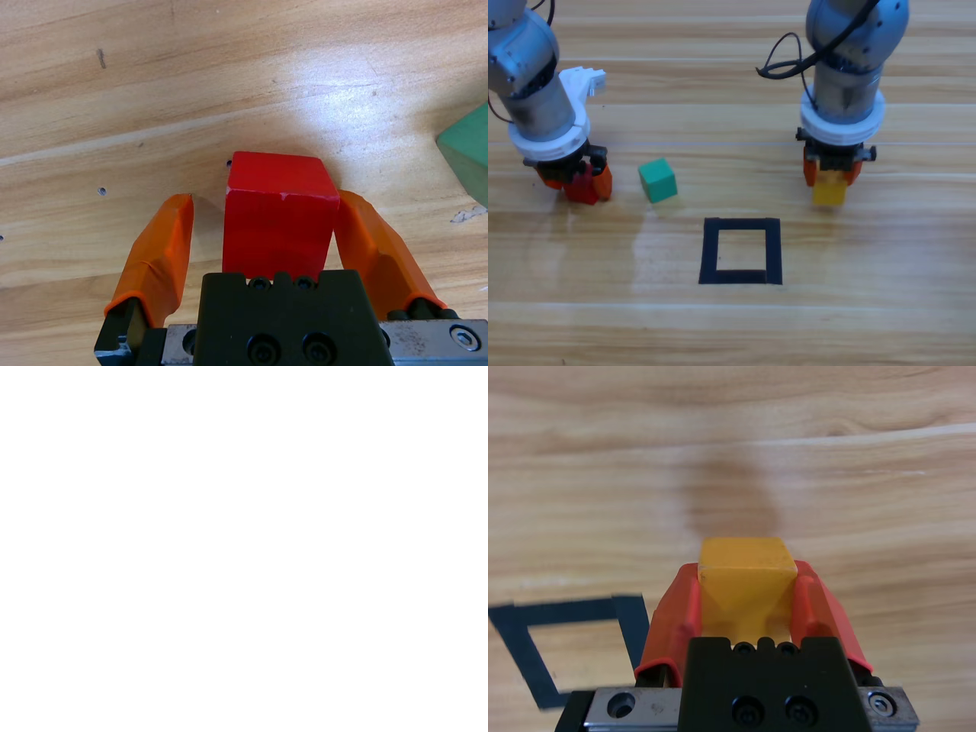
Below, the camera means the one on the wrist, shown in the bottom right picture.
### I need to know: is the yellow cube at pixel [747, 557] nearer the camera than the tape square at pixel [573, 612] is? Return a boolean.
True

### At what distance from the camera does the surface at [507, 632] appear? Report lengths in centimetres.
Around 20.0 cm.

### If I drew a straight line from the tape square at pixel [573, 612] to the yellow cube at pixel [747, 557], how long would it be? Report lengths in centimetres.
Somewhere around 13.3 cm.

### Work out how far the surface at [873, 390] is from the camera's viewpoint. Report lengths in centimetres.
The surface at [873, 390] sits about 14.3 cm away.

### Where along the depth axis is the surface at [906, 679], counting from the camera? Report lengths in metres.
I'd estimate 0.240 m.

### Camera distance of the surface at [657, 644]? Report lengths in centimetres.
9.4 cm from the camera.

